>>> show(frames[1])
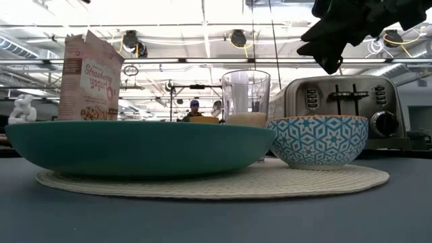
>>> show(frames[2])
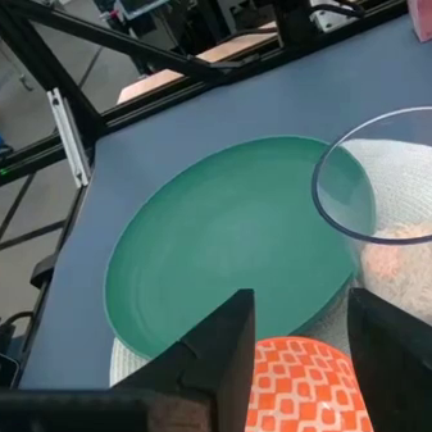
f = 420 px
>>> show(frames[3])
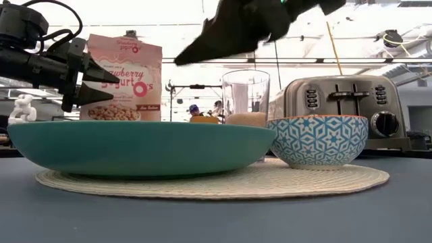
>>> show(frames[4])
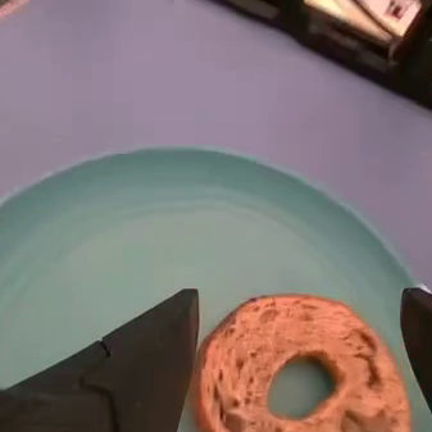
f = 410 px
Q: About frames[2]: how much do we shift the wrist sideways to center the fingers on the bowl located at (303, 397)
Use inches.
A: 0.5 inches to the right
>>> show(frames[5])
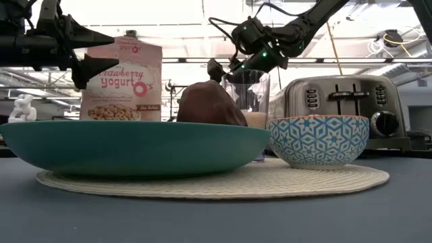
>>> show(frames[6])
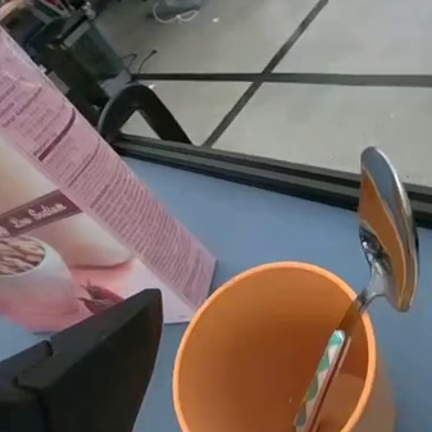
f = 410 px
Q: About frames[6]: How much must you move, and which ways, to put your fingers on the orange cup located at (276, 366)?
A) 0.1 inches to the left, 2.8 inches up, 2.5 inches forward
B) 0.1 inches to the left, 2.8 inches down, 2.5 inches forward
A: B
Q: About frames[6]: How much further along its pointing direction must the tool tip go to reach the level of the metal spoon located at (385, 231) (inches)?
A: 0.2 inches
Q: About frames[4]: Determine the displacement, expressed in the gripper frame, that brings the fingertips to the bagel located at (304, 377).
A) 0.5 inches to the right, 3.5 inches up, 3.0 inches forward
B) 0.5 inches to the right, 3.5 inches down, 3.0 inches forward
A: B
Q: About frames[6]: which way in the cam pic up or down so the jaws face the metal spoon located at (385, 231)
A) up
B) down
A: A
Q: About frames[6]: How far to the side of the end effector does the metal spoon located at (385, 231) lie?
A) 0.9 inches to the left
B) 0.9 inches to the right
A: B
